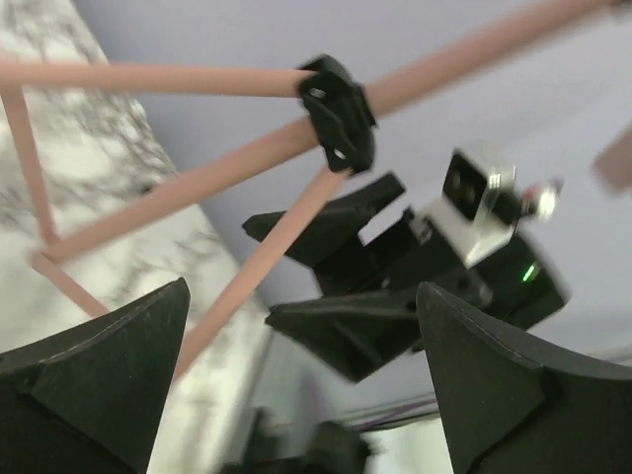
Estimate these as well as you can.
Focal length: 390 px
Measured across, the black clamp seen at [334, 101] comes to 3 centimeters.
Physically, the black clamp seen at [334, 101] is about 6 centimeters in length.
The camera sees the black clamp seen at [334, 101] at a depth of 18 centimeters.
